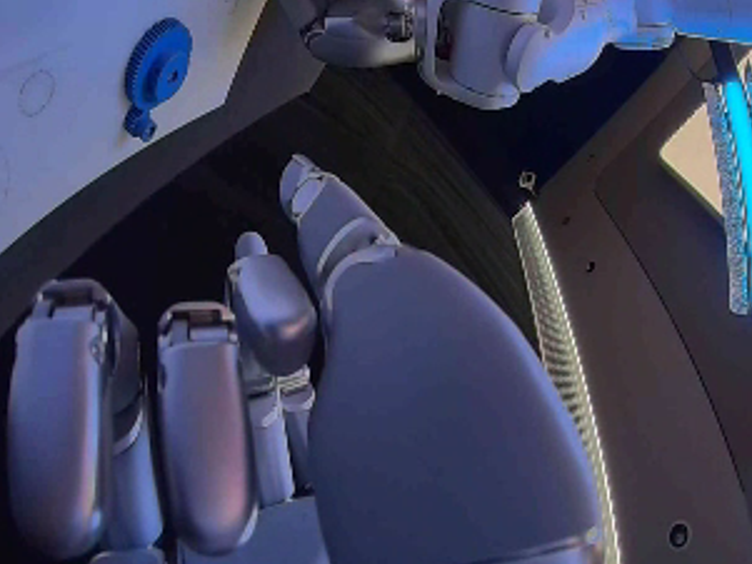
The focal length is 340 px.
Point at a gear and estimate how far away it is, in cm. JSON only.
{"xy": [156, 63], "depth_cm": 18.9}
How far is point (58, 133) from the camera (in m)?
0.154
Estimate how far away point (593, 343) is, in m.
1.590
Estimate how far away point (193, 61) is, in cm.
25.3
